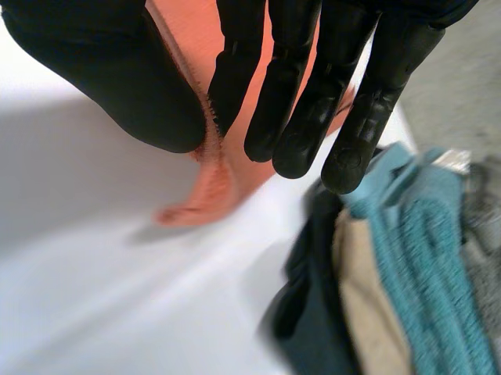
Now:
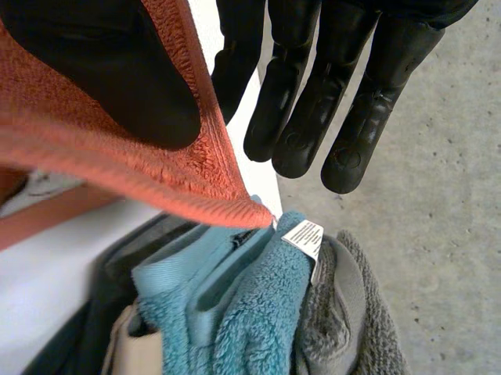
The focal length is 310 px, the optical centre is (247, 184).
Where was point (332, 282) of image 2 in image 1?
[483, 188]
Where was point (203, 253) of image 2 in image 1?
[377, 178]
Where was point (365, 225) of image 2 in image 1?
out of view
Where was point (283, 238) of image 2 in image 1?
[432, 165]
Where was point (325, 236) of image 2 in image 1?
[470, 163]
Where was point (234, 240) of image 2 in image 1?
[392, 173]
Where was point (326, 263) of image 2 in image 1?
[475, 180]
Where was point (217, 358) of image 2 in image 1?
[407, 230]
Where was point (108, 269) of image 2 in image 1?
[318, 195]
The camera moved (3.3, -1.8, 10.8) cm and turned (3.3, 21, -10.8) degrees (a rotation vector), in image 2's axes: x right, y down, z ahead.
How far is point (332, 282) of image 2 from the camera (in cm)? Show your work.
Same point in image 1: (483, 188)
Lens distortion: small
With the camera's turn undone = (483, 188) rotated by (-3.3, -21, 10.8) degrees = (333, 231)
Disparity in y = 231 - 282 = -51 px
Pixels from centre = 231 - 184 = 47 px
Depth = (focal length * move down - pixels from centre * move ahead) / disparity = (310 * (-1.8) - 47 * 10.8) / (-51) = (-558 - 507.6) / (-51) = -1065.6 / (-51) = 20.9 cm
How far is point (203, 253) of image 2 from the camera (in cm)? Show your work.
Same point in image 1: (377, 178)
Lens distortion: small
With the camera's turn undone = (377, 178) rotated by (-3.3, -21, 10.8) degrees = (255, 208)
Disparity in x = 255 - 203 = 52 px
Pixels from centre = 255 - 247 = 8 px
Depth = (focal length * move right - pixels from centre * move ahead) / disparity = (310 * 3.3 - 8 * 10.8) / 52 = (1023 - 86.4) / 52 = 936.6 / 52 = 18.0 cm
